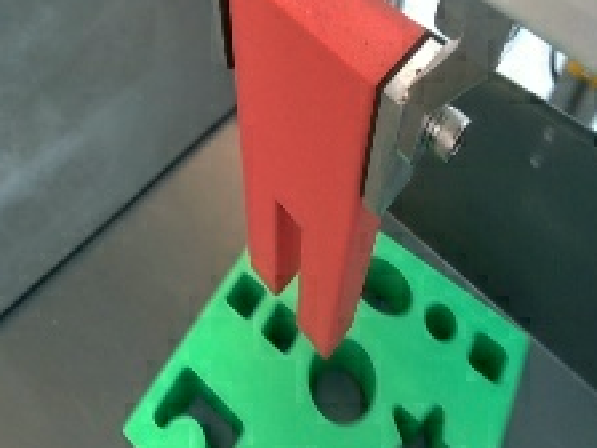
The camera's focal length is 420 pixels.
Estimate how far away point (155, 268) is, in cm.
42.9
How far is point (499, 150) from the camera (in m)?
0.359
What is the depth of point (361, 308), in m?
0.351
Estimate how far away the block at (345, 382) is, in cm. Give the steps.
Physical size ≈ 28.1 cm
Edge pixels: (155, 382), (518, 382)
Apparent size = 518 − 155 = 363 px
Distance from the camera = focal length × physical size ÷ apparent size = 420 × 28.1 ÷ 363 = 32.5 cm
